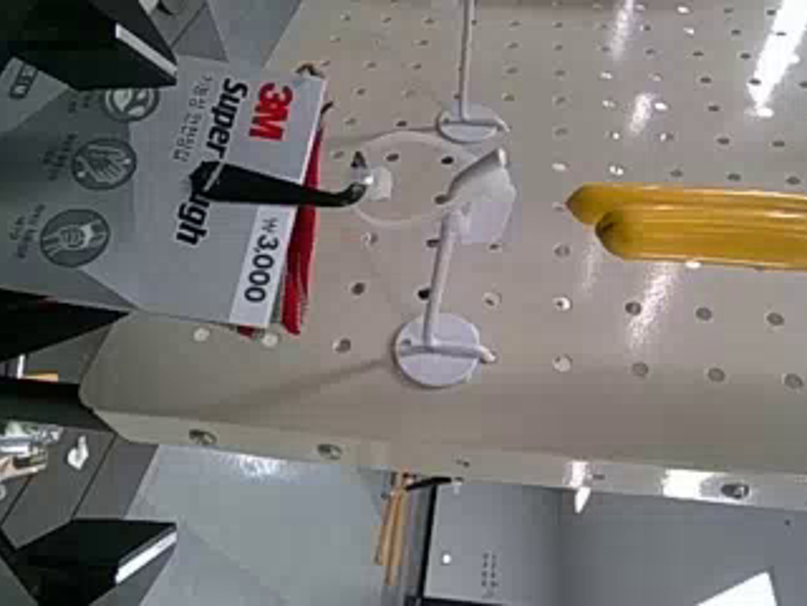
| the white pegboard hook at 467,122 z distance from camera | 29.8 centimetres. |
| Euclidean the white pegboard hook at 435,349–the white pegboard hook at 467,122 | 14.7 centimetres. |
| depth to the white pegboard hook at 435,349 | 20.9 centimetres. |
